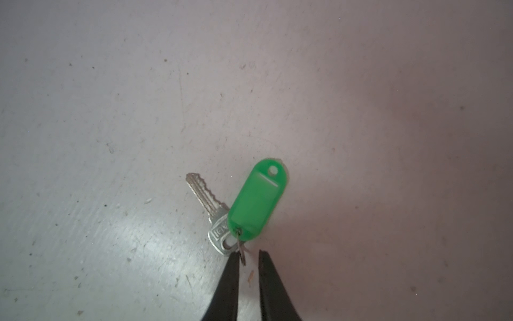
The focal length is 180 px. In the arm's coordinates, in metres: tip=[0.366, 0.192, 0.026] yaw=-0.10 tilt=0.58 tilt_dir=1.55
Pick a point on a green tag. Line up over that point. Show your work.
Green tag: pixel (256, 203)
Going straight down, the gripper lands at: (250, 250)
Error right in the picture ≈ 0.004 m
Error up in the picture ≈ 0.029 m
Picture right, in the arm's axes = (cos(yaw), sin(yaw)) = (cos(-0.10), sin(-0.10)) = (0.995, -0.100)
Picture up, in the arm's axes = (-sin(yaw), cos(yaw)) = (0.100, 0.995)
Move = error right × picture right + error up × picture up = 0.004 × (0.995, -0.100) + 0.029 × (0.100, 0.995) = (0.007, 0.028) m
Target = tip + move = (0.366, 0.192) + (0.007, 0.028) = (0.373, 0.220) m
Length of the move = √(0.007² + 0.028²) = 0.029 m
Lined up already (within 0.02 m)? 0.029 ≥ 0.02, so no
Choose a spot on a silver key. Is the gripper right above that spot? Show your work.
Silver key: pixel (206, 197)
Going straight down, the gripper lands at: (250, 250)
Error right in the picture ≈ -0.029 m
Error up in the picture ≈ 0.030 m
Picture right, in the arm's axes = (cos(yaw), sin(yaw)) = (cos(-0.10), sin(-0.10)) = (0.995, -0.100)
Picture up, in the arm's axes = (-sin(yaw), cos(yaw)) = (0.100, 0.995)
Move = error right × picture right + error up × picture up = -0.029 × (0.995, -0.100) + 0.030 × (0.100, 0.995) = (-0.026, 0.033) m
Target = tip + move = (0.366, 0.192) + (-0.026, 0.033) = (0.340, 0.225) m
Length of the move = √((-0.026)² + 0.033²) = 0.042 m
Lined up (within 0.02 m)? 0.042 ≥ 0.02, so no
